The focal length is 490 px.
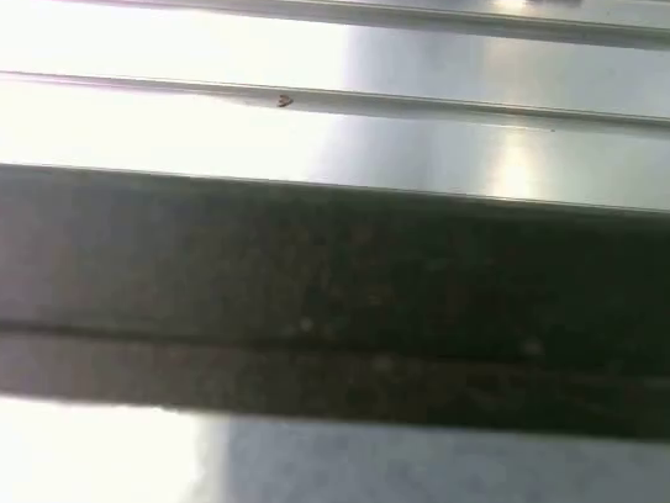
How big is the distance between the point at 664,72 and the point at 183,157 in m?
0.207

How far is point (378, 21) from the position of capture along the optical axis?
0.690ft

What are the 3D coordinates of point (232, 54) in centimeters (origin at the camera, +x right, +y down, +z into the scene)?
(-4.4, -8.4, 20.7)

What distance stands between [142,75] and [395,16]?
0.363 ft

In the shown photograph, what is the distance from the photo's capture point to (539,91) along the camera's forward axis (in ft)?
0.681

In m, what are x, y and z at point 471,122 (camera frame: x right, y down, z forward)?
(0.058, -0.055, 0.208)

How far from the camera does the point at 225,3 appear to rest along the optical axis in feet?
0.684

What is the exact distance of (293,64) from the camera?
207 millimetres

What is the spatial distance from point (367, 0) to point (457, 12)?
39 millimetres

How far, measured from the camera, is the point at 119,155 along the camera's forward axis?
0.199m

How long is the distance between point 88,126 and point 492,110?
170 millimetres

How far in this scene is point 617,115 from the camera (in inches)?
8.12

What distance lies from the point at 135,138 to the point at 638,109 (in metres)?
0.212

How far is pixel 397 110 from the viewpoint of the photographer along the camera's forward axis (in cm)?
20.9

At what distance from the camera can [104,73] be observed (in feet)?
0.666

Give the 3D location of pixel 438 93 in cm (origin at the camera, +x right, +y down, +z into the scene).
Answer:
(4.4, -6.7, 20.7)

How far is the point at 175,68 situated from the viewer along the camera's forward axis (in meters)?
0.205

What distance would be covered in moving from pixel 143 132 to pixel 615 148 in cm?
19.8
